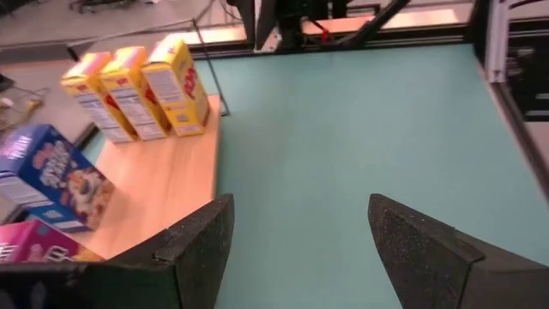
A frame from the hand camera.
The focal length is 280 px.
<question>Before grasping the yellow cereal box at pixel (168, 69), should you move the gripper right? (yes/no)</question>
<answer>no</answer>
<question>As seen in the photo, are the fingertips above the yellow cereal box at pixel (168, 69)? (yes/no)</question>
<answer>no</answer>
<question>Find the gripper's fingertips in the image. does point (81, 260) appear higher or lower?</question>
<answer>lower</answer>
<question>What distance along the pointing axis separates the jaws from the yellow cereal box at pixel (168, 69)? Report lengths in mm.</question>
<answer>273 millimeters</answer>
